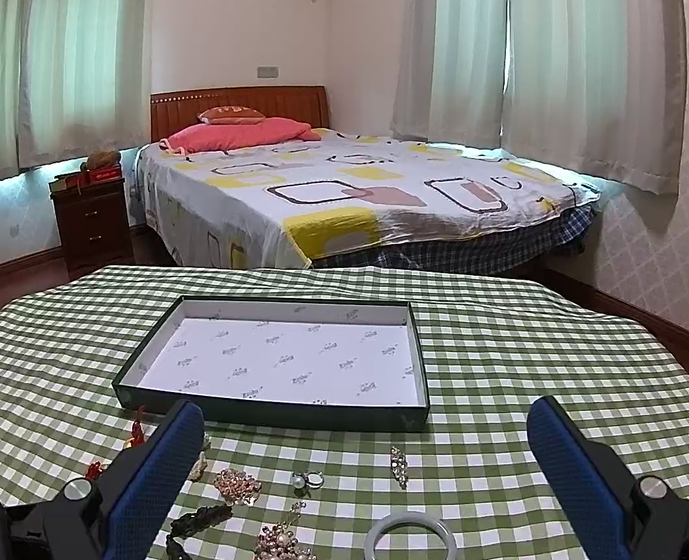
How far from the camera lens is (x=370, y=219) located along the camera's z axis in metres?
0.847

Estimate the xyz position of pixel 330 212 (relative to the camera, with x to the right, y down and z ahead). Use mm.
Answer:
(-30, -140, 829)

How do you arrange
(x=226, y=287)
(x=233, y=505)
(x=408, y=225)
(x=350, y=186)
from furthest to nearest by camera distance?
(x=350, y=186) → (x=408, y=225) → (x=226, y=287) → (x=233, y=505)

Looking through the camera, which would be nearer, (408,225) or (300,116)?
(408,225)

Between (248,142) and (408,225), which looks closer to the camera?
(408,225)

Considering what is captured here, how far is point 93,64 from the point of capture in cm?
185.1

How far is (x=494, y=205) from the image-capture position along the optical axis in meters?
1.181

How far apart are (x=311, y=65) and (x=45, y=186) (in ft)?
7.000

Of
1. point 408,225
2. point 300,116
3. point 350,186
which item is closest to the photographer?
point 408,225

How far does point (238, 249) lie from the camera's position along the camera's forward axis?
0.931 m

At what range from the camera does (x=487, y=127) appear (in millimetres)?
1810

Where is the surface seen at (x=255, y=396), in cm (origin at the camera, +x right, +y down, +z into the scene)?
(-9.6, 12.5, 41.0)

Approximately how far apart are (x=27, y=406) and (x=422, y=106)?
2.246 m

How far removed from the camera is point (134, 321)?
55.1cm

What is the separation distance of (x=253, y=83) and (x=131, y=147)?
39.85 inches

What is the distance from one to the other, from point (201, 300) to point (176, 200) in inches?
38.87

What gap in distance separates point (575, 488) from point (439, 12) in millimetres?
2297

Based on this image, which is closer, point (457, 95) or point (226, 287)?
point (226, 287)

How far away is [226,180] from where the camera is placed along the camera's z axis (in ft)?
3.777

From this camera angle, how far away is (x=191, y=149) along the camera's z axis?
203.3 cm

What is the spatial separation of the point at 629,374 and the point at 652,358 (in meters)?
0.078

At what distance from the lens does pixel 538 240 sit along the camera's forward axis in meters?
1.296

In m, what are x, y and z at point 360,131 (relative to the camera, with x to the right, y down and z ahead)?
(0.108, -1.069, 2.751)
